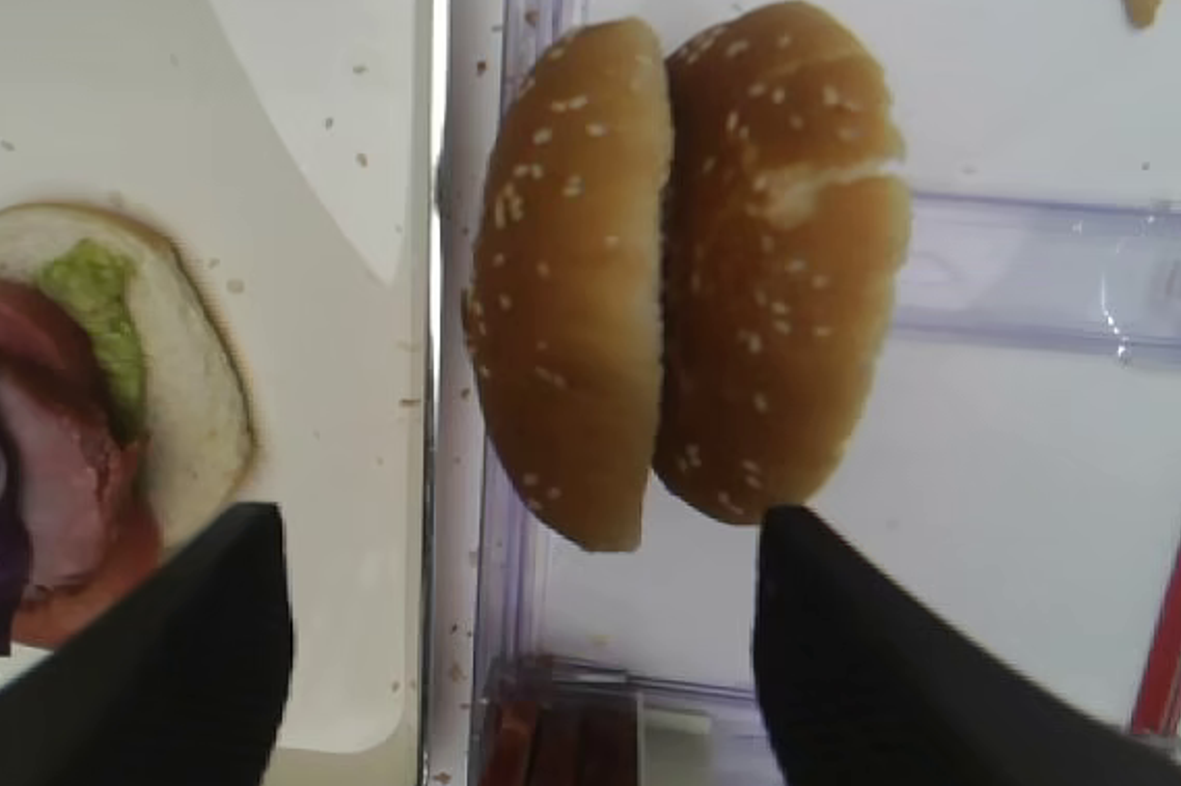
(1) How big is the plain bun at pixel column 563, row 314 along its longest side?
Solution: Around 81 millimeters
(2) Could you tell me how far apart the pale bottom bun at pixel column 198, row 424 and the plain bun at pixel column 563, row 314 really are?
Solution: Around 133 millimeters
